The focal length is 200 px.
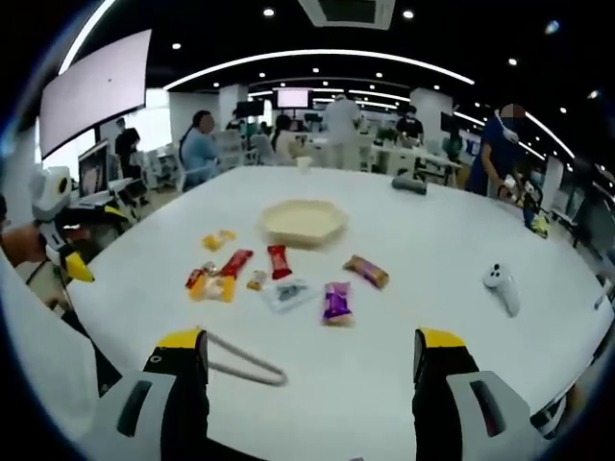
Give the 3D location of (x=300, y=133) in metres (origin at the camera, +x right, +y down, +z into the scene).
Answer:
(-0.163, -1.530, 2.680)

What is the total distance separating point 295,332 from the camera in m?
0.26

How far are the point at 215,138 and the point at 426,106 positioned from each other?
5.28 metres

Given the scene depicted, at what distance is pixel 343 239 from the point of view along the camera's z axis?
46.8 centimetres

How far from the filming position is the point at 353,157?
7.697ft

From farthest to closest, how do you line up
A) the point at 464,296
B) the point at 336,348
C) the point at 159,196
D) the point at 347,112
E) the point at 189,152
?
the point at 159,196, the point at 347,112, the point at 189,152, the point at 464,296, the point at 336,348

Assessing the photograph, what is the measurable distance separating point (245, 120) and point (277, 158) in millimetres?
2045

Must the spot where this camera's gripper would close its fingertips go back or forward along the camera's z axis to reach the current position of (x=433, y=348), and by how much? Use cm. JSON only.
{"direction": "back", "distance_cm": 5.6}

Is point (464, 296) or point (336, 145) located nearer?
point (464, 296)

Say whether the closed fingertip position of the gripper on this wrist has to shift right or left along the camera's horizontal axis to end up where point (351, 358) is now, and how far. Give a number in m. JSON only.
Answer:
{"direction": "right", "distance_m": 0.039}

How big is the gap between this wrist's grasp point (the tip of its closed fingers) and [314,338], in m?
0.14

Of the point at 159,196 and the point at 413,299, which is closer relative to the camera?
the point at 413,299

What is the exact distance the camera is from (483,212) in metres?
0.70

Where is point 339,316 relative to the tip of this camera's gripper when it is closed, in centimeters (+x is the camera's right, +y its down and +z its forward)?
(2.8, 5.4, 13.9)

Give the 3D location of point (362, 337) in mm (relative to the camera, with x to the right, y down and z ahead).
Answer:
(70, 137, 250)

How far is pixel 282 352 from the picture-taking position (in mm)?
228

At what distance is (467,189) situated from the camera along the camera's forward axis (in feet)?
3.86

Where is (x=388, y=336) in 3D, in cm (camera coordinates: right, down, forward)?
(10.9, 13.9, 24.8)

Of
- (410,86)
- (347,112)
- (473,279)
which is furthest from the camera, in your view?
(410,86)

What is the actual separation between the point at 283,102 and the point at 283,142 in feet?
2.85

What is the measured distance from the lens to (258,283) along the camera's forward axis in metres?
0.33

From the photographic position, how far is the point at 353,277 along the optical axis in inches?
14.08

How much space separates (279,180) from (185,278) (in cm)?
66.4

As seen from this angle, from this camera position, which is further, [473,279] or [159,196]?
[159,196]

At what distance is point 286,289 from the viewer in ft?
1.02

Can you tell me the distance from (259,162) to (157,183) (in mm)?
2866

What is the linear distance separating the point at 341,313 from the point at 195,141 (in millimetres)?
2098
